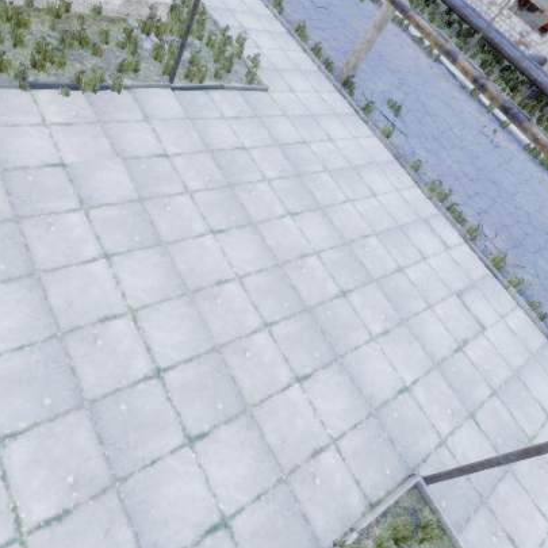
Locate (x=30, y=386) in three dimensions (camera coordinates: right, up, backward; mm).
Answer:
(-2991, -1347, -5334)

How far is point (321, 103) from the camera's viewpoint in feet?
40.8

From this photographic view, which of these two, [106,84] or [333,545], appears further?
[106,84]

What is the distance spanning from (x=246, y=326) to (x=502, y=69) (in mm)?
22669

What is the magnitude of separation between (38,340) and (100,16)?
8.50 meters

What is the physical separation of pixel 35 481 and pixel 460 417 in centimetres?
689

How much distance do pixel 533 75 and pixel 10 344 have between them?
25274mm

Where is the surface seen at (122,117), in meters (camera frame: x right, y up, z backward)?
(-3.11, 3.24, -8.47)

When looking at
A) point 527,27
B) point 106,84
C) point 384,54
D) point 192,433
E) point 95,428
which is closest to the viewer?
point 95,428

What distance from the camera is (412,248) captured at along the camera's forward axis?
10.5 m

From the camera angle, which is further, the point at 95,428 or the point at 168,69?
the point at 168,69

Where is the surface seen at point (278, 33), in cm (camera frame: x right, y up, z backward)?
(13, 811, -1382)

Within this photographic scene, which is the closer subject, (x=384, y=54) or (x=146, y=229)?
(x=146, y=229)

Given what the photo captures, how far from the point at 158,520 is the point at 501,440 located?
20.8 ft

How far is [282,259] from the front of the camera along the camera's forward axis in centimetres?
837

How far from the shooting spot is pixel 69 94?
316 inches

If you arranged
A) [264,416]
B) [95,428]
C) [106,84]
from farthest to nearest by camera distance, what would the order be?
[106,84], [264,416], [95,428]

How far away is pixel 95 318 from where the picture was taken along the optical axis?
6.12m

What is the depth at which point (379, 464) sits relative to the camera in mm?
6995

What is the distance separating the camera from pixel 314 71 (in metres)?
13.4

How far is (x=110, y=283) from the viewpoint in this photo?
649 centimetres

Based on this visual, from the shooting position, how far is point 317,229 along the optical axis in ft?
30.5

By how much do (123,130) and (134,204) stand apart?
1915 millimetres
